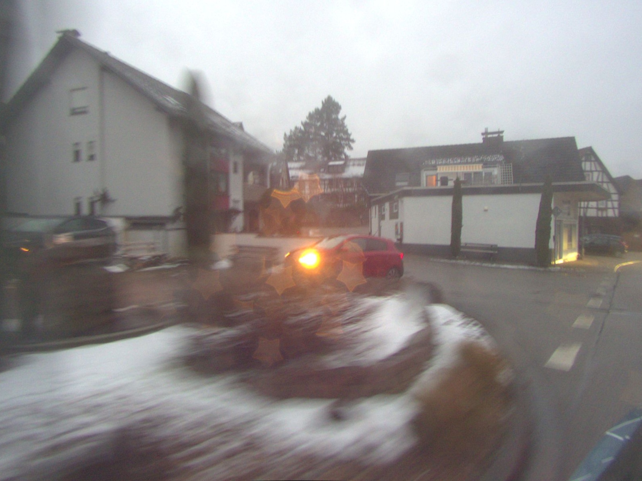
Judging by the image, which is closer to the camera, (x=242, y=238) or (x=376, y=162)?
(x=242, y=238)

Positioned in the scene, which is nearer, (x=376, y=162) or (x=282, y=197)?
(x=282, y=197)

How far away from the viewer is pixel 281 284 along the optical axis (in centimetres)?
447

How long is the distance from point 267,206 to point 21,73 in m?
16.3

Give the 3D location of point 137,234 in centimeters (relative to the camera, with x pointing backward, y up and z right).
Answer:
(-1610, 24, -761)

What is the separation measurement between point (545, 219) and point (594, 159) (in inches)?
1181

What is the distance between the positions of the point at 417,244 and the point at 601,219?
30.6m

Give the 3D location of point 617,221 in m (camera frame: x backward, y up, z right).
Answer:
(-44.28, 1.99, 31.47)

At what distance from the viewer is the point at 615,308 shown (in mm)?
9205

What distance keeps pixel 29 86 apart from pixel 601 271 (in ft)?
72.7

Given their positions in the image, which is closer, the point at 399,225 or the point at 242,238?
the point at 242,238

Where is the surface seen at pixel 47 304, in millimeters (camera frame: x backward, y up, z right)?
(-5462, -875, -3886)

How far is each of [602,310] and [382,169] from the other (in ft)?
101

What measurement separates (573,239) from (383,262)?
21353 millimetres

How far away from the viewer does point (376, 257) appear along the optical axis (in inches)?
464

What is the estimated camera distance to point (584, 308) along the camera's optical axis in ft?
29.3

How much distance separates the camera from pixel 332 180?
61.0 meters

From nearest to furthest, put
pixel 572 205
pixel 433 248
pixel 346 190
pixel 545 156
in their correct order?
pixel 433 248, pixel 572 205, pixel 545 156, pixel 346 190

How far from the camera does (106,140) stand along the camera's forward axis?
20023mm

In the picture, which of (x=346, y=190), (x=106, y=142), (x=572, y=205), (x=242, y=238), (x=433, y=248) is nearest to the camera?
(x=242, y=238)

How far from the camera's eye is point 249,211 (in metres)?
30.5

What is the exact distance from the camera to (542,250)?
21.1 meters

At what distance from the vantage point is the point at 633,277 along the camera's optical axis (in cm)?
1662
